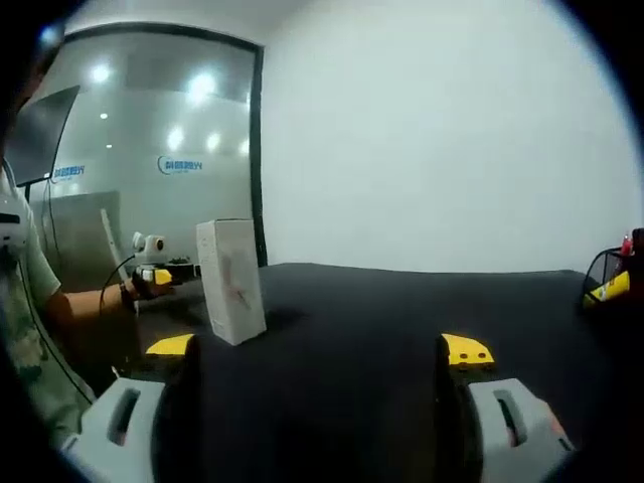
> Which sits further from the lens, the spot at 192,257 or the spot at 233,192?
The spot at 233,192
> In this picture, how far from the camera is the spot at 452,213? Measure in millimetres. A rough figure will do.
524 mm
> I'm wondering how far the spot at 233,192 is from the spot at 231,177. Measure in millimetres. A rough figure will do.
84 mm
> Determine whether the spot at 231,177 or the spot at 163,310 is closer to the camera.
The spot at 163,310
> Measure how far the spot at 419,214 and the spot at 192,257 are from each other. Measure in millimetres. A rough figure will do.
983 mm
